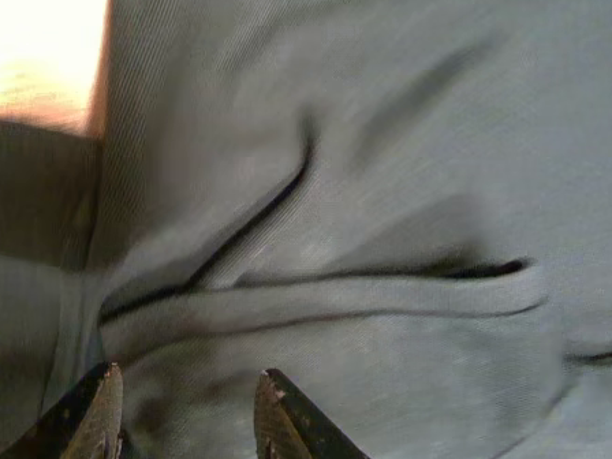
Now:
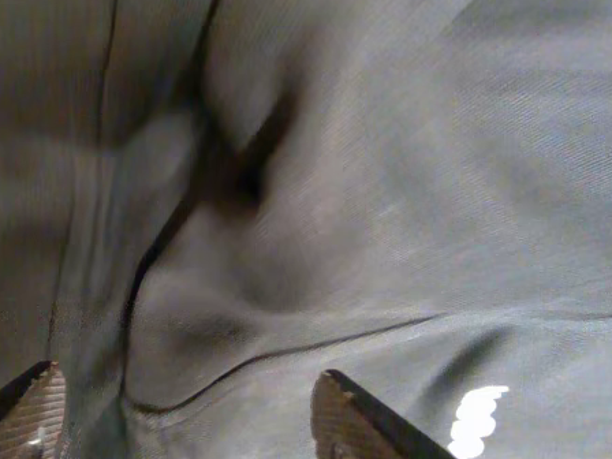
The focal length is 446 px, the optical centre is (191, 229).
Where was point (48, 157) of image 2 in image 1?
[38, 304]
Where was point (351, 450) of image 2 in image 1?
on the gripper
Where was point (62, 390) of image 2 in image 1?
on the gripper
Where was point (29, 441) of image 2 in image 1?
on the gripper
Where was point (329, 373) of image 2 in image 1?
on the gripper
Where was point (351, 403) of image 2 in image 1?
on the gripper
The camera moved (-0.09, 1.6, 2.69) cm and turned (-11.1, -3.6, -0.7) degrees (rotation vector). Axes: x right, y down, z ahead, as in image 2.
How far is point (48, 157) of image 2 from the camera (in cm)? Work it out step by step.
Same point in image 1: (38, 304)
Lens distortion: small
Corrected for the turn = (38, 304) rotated by (11.1, 3.6, 0.7) degrees = (70, 215)
Shift in y = 215 - 157 = 58 px
Pixels from centre = 215 - 229 = -14 px
Depth = (focal length * move down - pixels from centre * move ahead) / shift = (446 * 1.6 - (-14) * 2.69) / 58 = (713.6 - (-37.66)) / 58 = 751.26 / 58 = 13.0 cm
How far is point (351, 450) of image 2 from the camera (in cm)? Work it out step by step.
Same point in image 1: it moves with the camera, so can't triangulate
Estimated depth ≈ 7.5 cm
